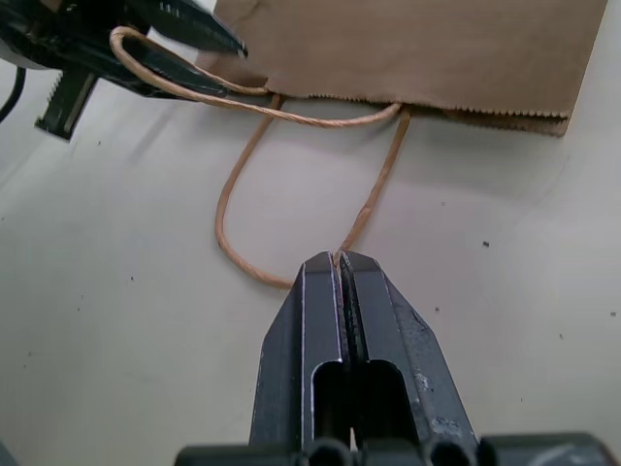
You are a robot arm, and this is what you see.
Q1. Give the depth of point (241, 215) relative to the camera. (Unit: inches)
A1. 7.0

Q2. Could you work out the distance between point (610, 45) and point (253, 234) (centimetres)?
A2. 16.2

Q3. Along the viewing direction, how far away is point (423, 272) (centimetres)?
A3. 13.4

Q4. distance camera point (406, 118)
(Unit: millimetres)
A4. 166

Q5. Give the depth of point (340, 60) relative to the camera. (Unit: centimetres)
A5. 18.3

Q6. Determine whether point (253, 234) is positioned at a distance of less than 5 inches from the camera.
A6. No

